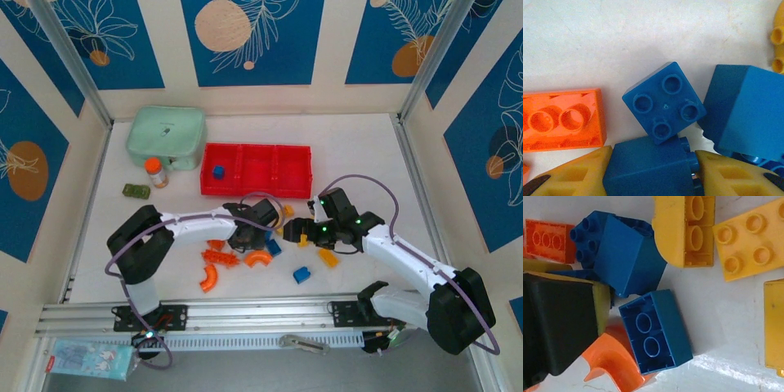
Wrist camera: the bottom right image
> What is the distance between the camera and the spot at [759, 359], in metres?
about 0.153 m
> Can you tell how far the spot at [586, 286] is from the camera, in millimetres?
about 165 mm
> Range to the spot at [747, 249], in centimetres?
about 14.3 cm
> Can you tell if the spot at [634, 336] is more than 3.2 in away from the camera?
yes
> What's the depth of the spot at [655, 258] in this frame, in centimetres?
about 17.6 cm
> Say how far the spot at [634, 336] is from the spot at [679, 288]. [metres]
about 0.043 m
